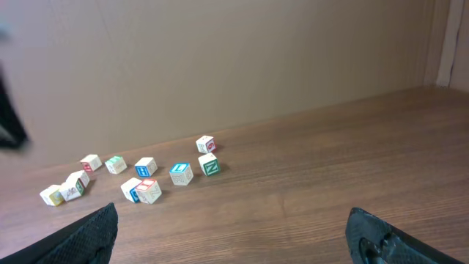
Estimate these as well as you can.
the airplane cube near (181, 174) left or right of hand - Left
forward gap from the gripper tips along the gripper's pointing direction to the airplane cube near (181, 174) - 11.5 inches
distance from fingertips to the pale wooden cube near (127, 187) - 15.3 inches
